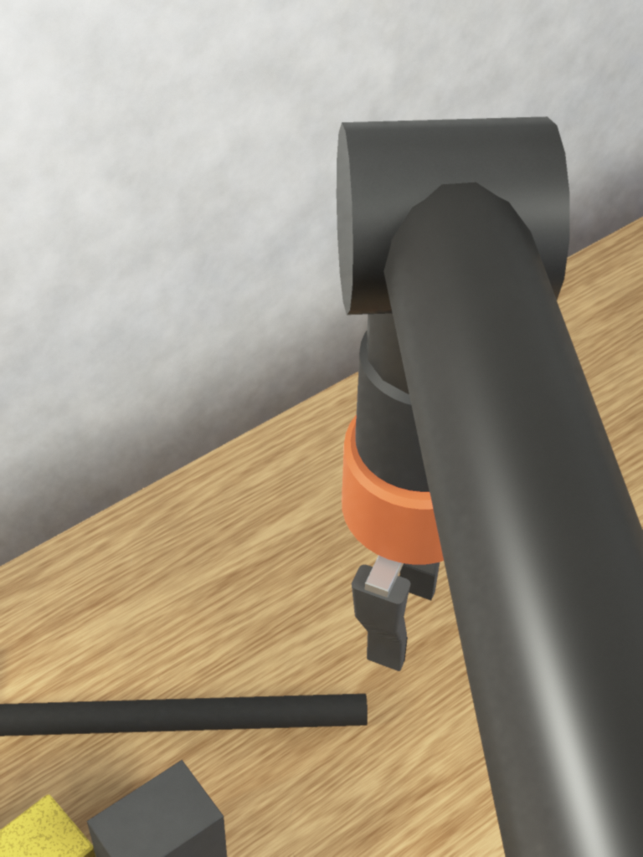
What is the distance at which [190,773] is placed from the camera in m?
0.947

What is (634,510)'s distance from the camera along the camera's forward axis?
1.161 feet

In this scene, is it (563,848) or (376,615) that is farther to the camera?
(376,615)

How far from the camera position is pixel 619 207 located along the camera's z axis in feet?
6.112

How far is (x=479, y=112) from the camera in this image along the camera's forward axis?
1.528 m

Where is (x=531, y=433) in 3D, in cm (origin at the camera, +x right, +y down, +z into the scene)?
(5.5, 0.1, 35.8)

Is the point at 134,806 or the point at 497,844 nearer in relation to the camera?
the point at 134,806

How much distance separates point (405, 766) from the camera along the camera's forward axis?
105.2cm

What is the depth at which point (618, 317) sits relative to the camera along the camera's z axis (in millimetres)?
1380

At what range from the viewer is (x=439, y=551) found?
59.9 centimetres

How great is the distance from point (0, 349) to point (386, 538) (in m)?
0.786

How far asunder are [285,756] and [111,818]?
17.5 centimetres

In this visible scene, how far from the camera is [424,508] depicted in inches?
22.56

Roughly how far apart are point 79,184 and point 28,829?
567mm

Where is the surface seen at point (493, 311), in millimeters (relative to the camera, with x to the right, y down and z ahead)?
(51, -35, 401)

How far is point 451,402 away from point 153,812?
62.9 cm

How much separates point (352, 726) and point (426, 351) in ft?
2.322

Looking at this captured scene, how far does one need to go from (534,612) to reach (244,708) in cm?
76.9

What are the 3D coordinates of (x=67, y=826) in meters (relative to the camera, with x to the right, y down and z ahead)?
(-0.184, 0.289, 0.983)

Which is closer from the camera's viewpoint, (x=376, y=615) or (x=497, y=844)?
(x=376, y=615)

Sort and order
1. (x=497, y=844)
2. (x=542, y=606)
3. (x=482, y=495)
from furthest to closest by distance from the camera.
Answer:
(x=497, y=844) > (x=482, y=495) > (x=542, y=606)

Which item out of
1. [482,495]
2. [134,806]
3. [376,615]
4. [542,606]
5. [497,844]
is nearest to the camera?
[542,606]

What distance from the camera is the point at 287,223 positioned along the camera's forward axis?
56.77 inches
